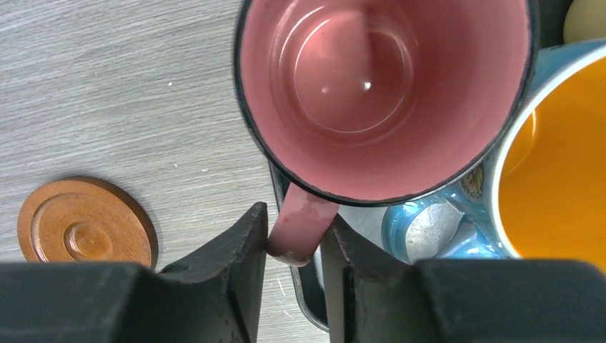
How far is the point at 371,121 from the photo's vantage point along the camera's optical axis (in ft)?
0.44

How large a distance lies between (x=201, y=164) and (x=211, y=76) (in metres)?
0.06

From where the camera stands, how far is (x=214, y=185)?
0.23 metres

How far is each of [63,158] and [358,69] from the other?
23.2 cm

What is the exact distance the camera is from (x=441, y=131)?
10.7 cm

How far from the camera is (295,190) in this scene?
0.12m

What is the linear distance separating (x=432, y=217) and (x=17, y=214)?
32.5 cm

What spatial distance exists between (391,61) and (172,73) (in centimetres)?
15.1

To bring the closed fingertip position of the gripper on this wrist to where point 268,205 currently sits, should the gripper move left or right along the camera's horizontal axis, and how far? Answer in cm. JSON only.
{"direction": "left", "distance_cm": 2.0}

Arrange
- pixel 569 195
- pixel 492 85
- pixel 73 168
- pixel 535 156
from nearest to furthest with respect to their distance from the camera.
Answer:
pixel 492 85 < pixel 569 195 < pixel 535 156 < pixel 73 168

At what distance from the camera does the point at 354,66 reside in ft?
0.43

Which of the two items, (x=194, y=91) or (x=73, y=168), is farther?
(x=73, y=168)

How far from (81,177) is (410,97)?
9.48 inches

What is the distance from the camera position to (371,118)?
0.14 m

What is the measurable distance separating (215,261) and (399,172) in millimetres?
66

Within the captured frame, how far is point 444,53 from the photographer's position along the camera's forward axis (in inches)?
4.32

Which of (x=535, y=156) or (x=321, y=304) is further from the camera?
(x=321, y=304)

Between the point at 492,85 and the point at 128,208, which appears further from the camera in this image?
the point at 128,208

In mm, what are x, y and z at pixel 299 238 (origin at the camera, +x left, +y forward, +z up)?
(0, 124, -25)

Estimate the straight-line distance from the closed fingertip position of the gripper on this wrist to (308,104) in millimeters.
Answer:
51

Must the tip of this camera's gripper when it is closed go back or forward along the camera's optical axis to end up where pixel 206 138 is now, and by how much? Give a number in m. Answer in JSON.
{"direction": "forward", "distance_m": 0.072}

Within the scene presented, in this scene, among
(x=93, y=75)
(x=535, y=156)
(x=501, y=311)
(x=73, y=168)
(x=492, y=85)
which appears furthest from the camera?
(x=73, y=168)

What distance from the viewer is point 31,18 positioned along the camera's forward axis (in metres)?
0.21

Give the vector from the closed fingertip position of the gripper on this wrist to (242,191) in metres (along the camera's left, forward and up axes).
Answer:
(0.039, 0.081, 0.006)

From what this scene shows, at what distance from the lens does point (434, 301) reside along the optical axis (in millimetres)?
31

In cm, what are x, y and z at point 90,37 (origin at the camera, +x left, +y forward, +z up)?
(14.2, 20.8, 9.4)

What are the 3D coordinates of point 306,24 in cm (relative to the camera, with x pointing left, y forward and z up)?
(-0.3, 12.3, 6.0)
